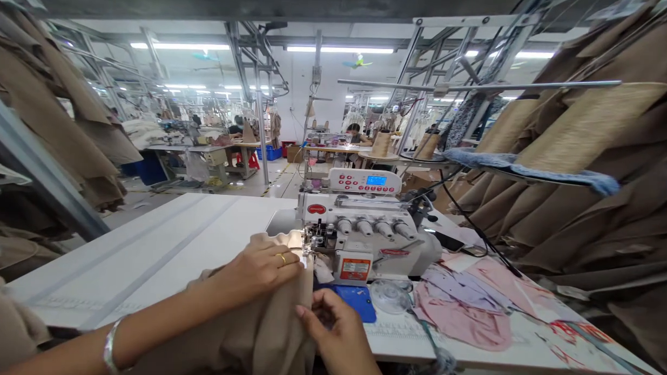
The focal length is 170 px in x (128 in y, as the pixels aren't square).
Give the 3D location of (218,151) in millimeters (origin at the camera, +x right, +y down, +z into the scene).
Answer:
(-1429, -595, 1898)

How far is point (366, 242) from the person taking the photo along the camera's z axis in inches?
13.36

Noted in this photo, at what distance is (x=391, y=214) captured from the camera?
329 mm

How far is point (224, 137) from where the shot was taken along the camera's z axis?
1.92 m

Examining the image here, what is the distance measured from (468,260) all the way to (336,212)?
0.40m

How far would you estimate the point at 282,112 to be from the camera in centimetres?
397.7

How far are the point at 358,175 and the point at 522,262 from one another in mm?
657

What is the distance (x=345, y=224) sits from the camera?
28.9 cm

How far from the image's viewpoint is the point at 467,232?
0.61 metres

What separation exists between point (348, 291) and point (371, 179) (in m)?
0.30

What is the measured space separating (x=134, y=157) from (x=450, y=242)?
65.25 inches

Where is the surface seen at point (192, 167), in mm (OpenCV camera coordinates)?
(-1667, -322, 1786)

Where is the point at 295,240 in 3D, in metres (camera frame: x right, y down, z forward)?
(-0.077, 0.141, 0.335)

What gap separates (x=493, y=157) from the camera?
1.297 feet

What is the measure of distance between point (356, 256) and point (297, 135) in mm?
4295

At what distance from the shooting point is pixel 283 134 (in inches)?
171.54

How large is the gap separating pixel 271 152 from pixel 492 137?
443.7 cm

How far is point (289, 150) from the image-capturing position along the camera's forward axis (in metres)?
4.24
